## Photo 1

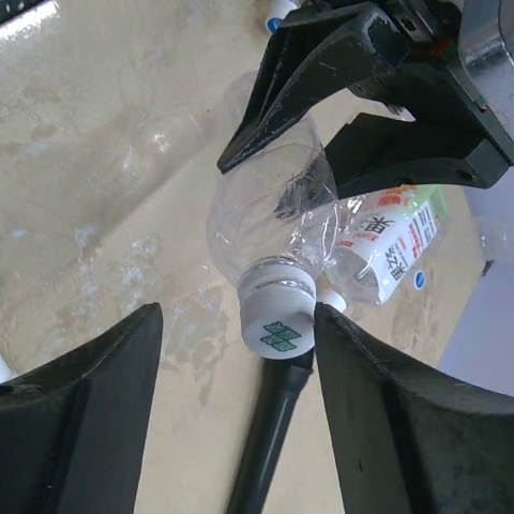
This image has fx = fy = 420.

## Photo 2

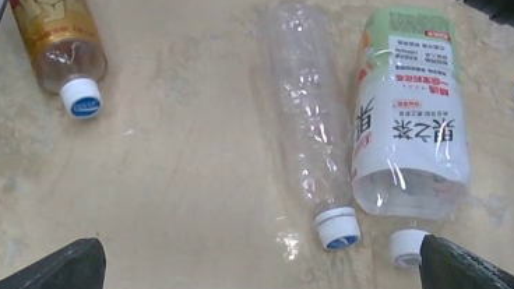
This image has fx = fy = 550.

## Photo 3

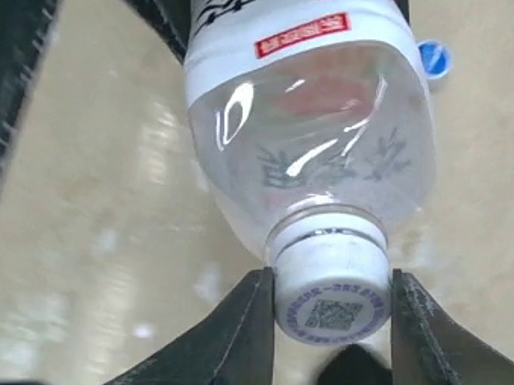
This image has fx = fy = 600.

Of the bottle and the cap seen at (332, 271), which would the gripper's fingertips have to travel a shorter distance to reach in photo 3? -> The cap
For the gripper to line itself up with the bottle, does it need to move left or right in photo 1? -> Right
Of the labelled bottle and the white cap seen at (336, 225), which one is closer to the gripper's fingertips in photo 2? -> The white cap
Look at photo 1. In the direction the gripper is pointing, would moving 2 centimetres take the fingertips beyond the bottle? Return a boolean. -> False
